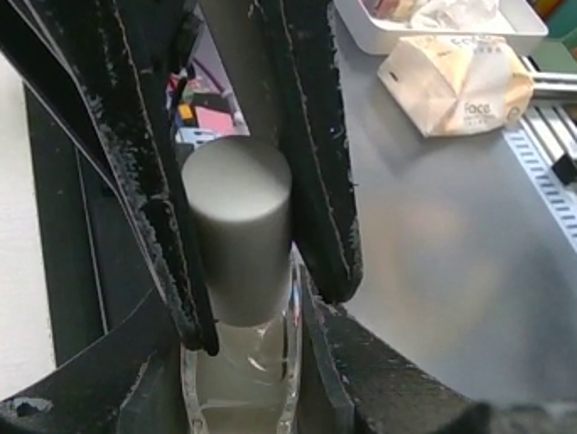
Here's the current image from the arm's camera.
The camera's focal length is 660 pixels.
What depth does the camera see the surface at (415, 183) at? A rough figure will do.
0.65 metres
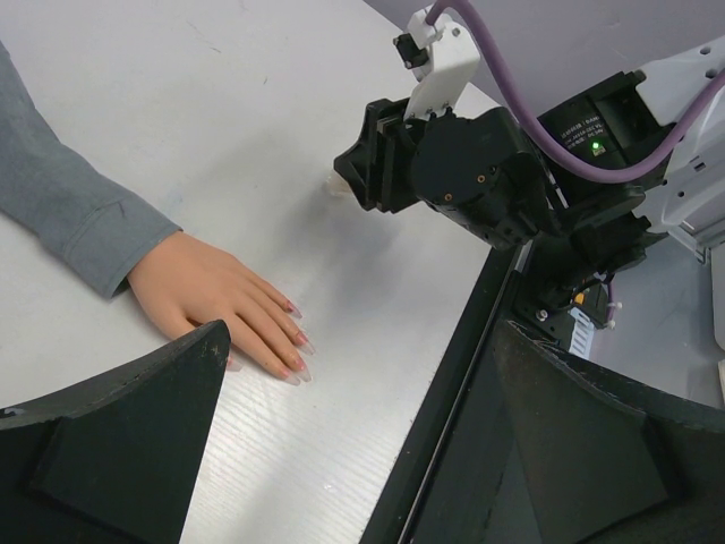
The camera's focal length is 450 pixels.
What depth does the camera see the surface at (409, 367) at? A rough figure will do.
0.44 metres
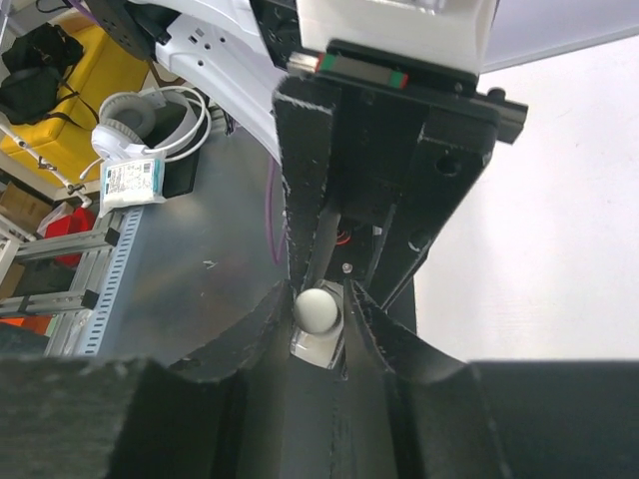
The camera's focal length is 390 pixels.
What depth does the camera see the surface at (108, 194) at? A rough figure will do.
0.71 metres
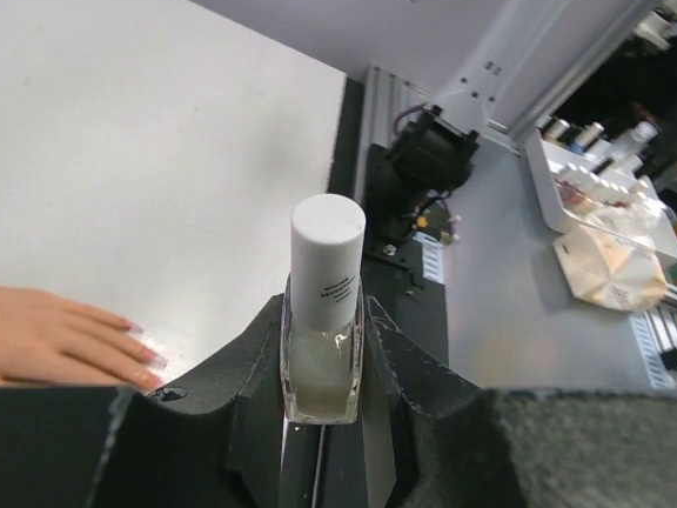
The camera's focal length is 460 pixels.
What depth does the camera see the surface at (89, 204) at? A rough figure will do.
0.43 metres
